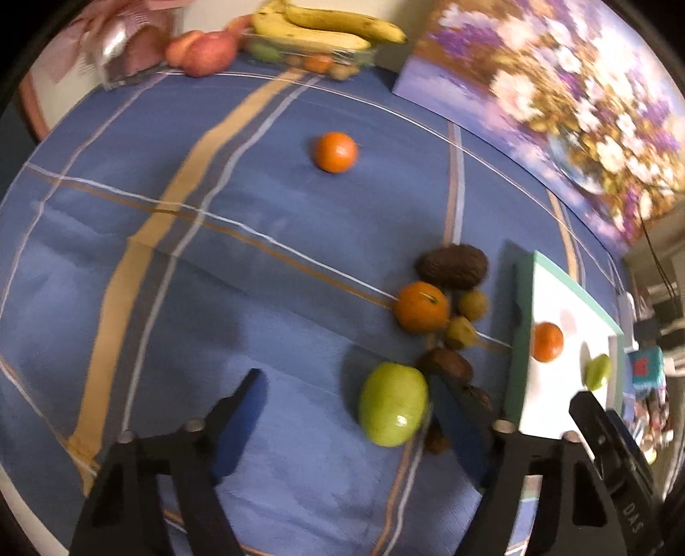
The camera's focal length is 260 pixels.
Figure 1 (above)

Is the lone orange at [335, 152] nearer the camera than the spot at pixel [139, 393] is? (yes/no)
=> No.
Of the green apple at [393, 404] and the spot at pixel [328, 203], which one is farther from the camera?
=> The spot at pixel [328, 203].
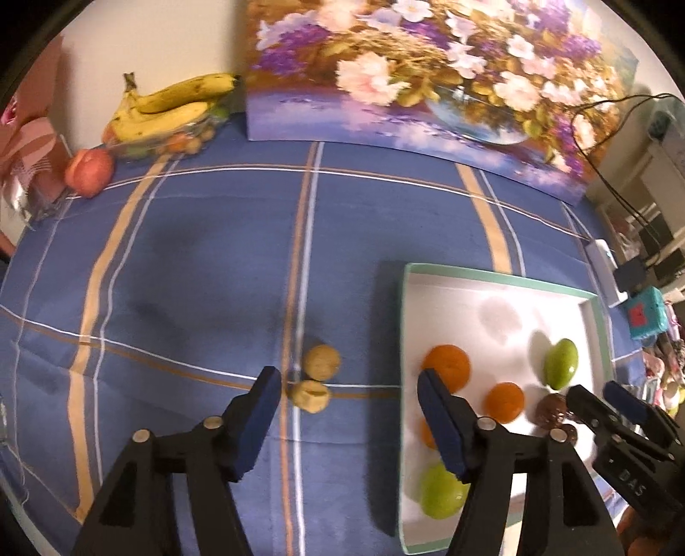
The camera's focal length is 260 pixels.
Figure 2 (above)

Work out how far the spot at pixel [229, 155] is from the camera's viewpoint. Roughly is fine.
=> 273 mm.
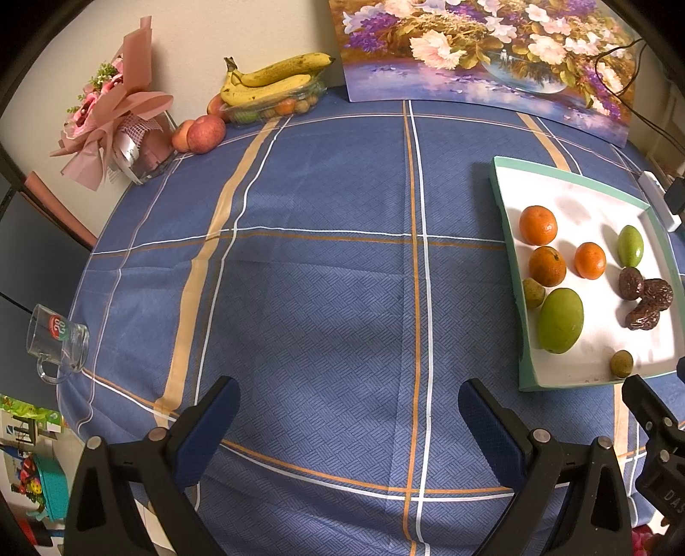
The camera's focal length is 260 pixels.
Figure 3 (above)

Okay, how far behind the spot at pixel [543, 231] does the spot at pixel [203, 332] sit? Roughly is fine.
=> 49 mm.
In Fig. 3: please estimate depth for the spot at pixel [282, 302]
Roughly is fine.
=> 221 mm.
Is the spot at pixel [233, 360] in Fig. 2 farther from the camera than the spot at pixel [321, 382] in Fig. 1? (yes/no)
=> Yes.
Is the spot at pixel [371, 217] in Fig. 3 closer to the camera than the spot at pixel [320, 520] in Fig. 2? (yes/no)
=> No.
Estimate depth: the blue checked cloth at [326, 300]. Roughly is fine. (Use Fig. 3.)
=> 215 mm.
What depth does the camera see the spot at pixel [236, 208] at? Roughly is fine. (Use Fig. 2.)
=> 238 mm.
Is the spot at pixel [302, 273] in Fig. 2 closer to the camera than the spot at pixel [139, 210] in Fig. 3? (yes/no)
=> Yes.
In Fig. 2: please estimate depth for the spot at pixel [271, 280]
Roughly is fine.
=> 213 mm.
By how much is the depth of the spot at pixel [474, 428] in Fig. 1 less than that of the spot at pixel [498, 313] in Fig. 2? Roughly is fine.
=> 161 mm.
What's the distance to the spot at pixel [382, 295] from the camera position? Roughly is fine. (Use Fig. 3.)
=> 209 mm.
